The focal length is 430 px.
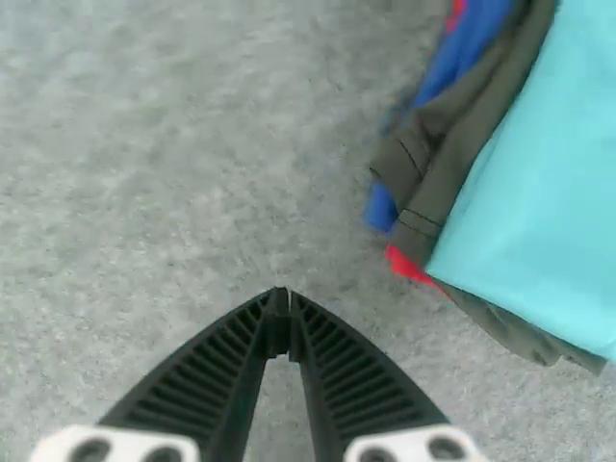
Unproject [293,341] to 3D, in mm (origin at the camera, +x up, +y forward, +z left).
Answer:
(-30, 118, 7)

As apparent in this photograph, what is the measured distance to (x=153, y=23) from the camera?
9.69 inches

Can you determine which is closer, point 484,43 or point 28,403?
point 484,43

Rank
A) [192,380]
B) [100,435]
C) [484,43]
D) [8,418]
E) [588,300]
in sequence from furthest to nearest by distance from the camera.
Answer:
1. [8,418]
2. [484,43]
3. [588,300]
4. [192,380]
5. [100,435]

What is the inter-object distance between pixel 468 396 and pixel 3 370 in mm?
296

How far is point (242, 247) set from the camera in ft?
0.865

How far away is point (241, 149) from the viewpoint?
25.5 cm

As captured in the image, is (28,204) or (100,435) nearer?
(100,435)

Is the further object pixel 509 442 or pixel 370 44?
pixel 509 442

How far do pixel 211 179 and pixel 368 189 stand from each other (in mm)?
93

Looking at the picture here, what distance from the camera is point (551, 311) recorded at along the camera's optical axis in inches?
7.35

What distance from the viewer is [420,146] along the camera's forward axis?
0.211 metres

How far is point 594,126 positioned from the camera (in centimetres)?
17.6

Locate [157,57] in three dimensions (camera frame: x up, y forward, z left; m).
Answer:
(0.099, 0.249, 0.092)

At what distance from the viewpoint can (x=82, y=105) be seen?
0.830 ft

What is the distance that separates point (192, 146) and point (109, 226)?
7.0 cm

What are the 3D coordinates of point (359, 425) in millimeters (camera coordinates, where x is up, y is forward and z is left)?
(-36, 81, -8)

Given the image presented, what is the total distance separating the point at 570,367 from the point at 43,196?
34.0 centimetres

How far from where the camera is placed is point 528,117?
0.182 m

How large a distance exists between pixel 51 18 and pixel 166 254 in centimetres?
14.9

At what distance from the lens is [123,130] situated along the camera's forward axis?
25.5cm

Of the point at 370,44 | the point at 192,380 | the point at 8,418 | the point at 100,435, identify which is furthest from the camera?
the point at 8,418

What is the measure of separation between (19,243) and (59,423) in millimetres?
118
